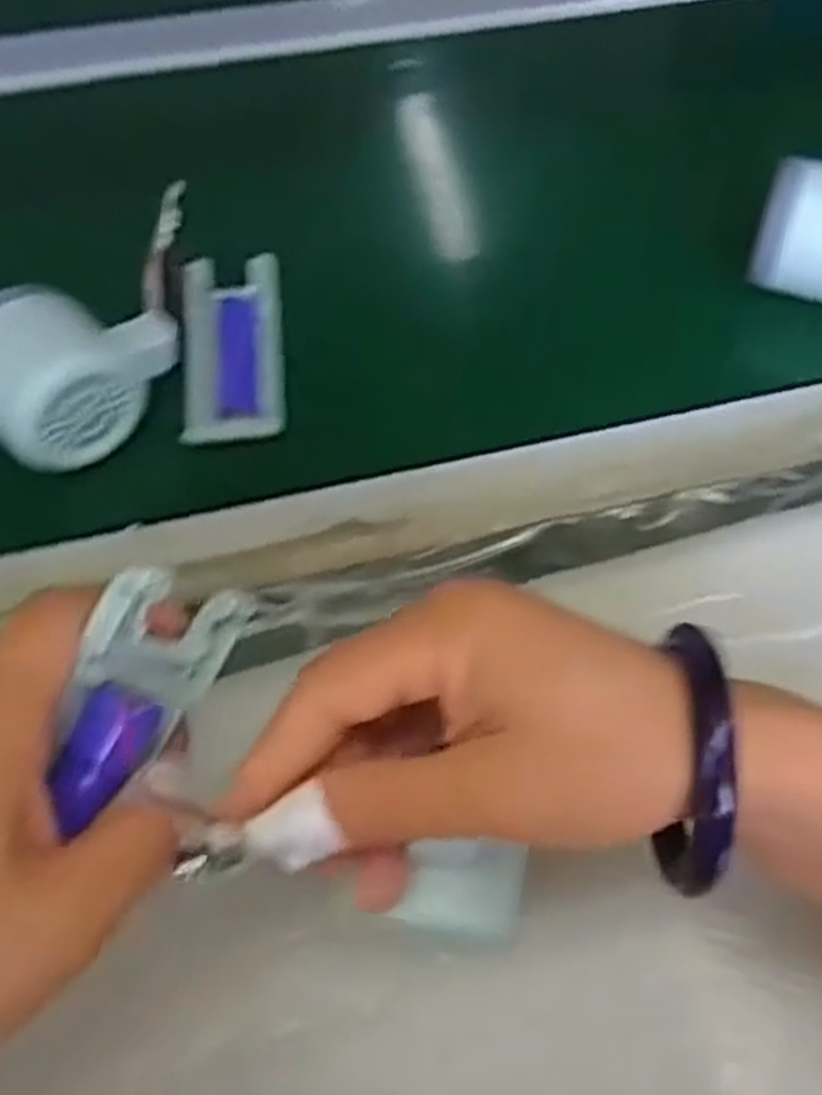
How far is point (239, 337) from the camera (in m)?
0.429
